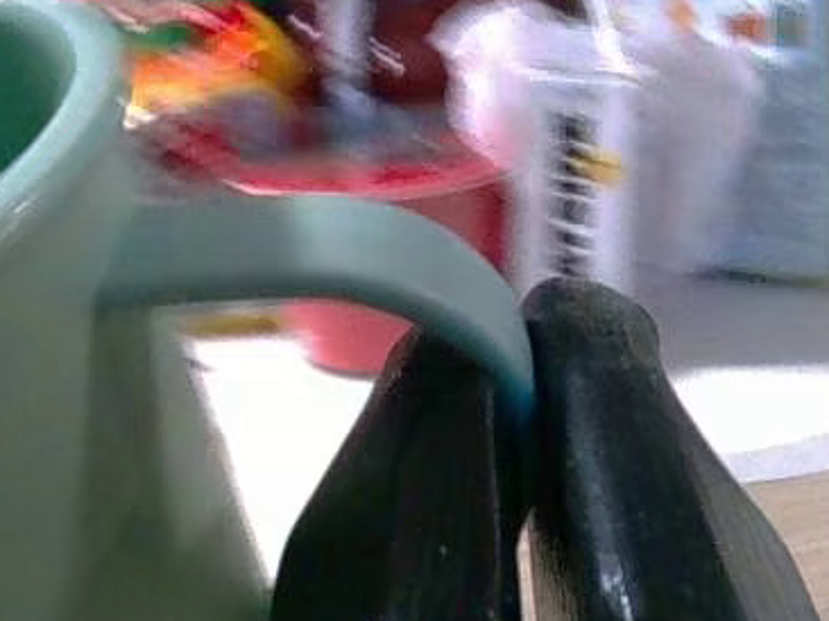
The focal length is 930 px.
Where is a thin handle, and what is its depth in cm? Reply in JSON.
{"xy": [277, 252], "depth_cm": 7.4}
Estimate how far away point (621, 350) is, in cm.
7.7
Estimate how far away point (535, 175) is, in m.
0.34
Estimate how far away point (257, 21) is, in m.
0.45
